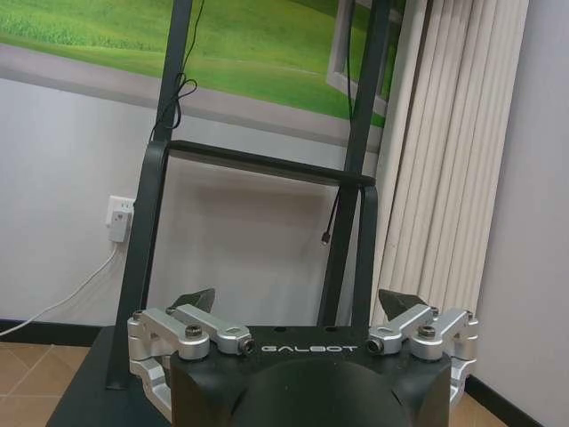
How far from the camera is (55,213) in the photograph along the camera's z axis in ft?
3.107

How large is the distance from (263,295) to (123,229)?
45.7cm

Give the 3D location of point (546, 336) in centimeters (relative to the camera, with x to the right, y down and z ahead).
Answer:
(69.8, 31.8, 90.2)

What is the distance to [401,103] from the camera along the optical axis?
989 millimetres

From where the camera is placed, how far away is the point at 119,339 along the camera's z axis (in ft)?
2.269

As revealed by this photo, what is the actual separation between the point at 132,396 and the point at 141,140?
0.647 metres

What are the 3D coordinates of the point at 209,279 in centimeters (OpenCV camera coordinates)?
(-21.2, 19.5, 105.1)

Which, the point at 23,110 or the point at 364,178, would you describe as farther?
the point at 23,110

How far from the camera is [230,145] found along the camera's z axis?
1030 mm

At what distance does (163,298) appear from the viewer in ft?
3.365

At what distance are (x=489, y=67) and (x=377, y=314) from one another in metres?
0.798

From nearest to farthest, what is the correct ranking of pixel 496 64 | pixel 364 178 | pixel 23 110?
pixel 364 178 → pixel 23 110 → pixel 496 64

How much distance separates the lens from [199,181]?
1.020 metres

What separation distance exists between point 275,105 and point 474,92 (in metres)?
0.587

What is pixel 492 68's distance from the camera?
1020 mm

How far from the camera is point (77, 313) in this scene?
982mm

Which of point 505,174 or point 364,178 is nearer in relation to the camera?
point 364,178

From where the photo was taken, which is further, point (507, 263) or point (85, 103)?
point (507, 263)

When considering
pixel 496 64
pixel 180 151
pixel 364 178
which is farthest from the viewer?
pixel 496 64

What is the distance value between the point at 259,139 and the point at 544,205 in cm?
82.1

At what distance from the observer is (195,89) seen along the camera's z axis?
90.1 cm

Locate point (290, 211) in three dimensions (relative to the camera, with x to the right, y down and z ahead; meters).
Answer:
(0.033, -0.012, 1.086)

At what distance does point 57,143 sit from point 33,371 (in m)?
0.580
